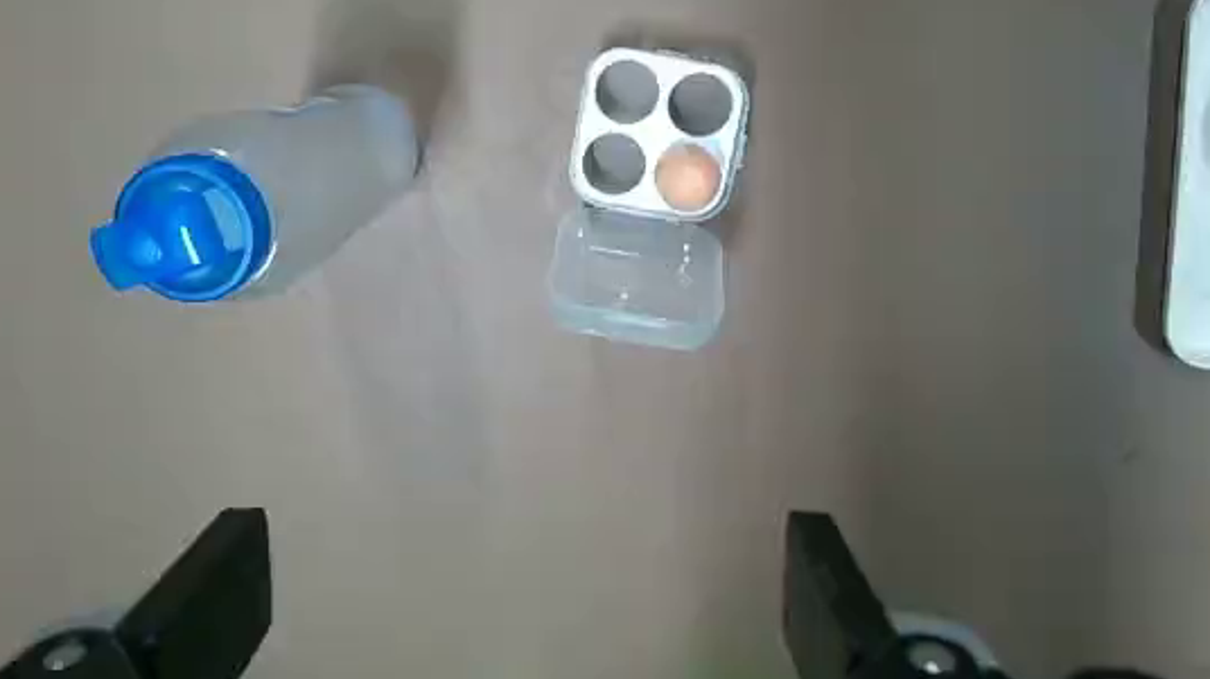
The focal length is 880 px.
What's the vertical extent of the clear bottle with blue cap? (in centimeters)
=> 25.8
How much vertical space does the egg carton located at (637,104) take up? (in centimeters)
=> 3.3
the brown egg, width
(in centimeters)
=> 4.0
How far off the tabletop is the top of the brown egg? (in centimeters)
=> 4.9
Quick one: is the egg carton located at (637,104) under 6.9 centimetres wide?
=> No
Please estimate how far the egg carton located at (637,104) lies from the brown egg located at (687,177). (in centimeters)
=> 6.1
